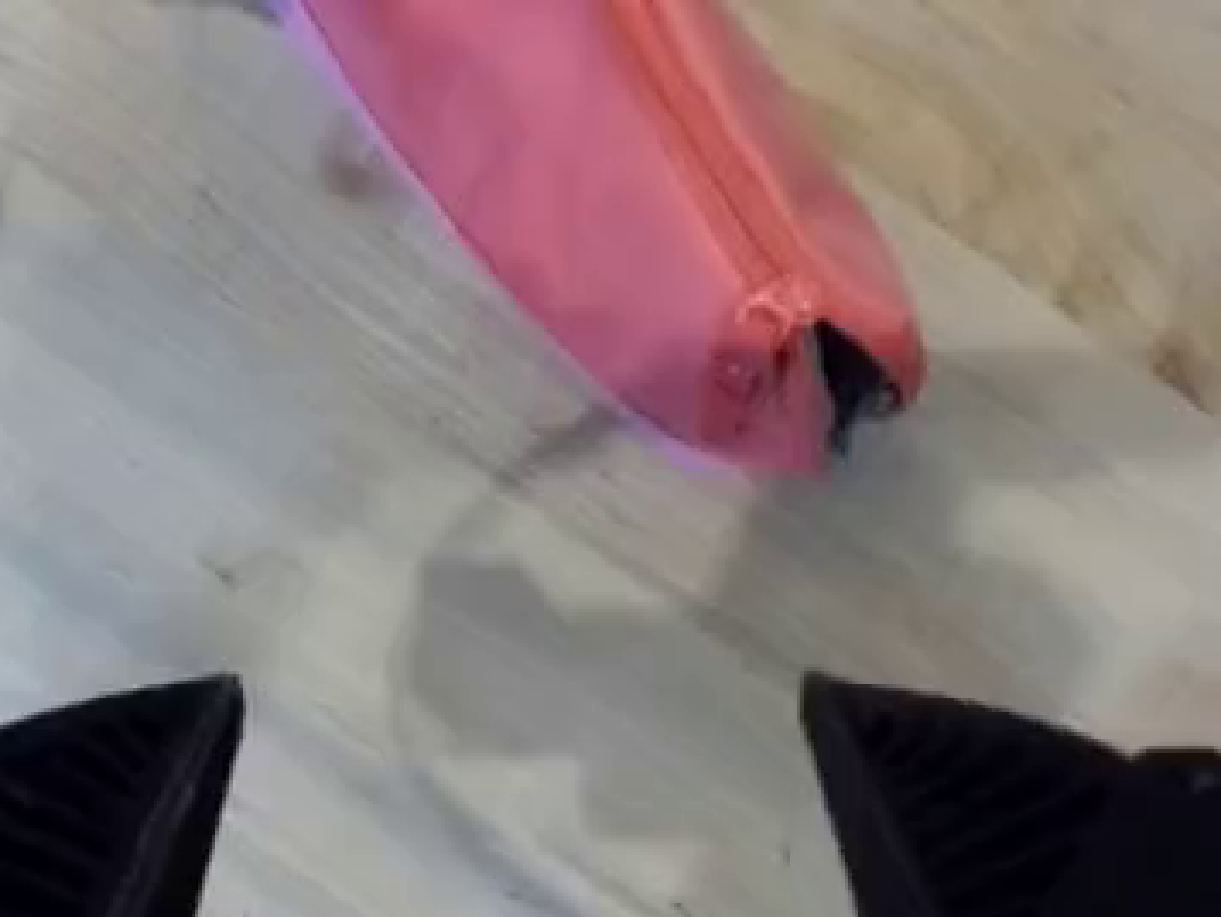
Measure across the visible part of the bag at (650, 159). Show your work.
Actual size ~ 8.7 cm
Edges: (501, 280), (765, 67)
Size in the image = sqrt((765 - 501)**2 + (280 - 67)**2) = 339 px
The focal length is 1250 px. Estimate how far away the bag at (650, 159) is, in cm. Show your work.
Distance = focal length * actual size / size in the image = 1250 * 8.7 / 339 = 32.1 cm
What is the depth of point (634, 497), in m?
0.388
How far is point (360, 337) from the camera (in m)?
0.389
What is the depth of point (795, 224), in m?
0.291
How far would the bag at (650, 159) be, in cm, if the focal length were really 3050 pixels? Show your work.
Distance = focal length * actual size / size in the image = 3050 * 8.7 / 339 = 78.3 cm
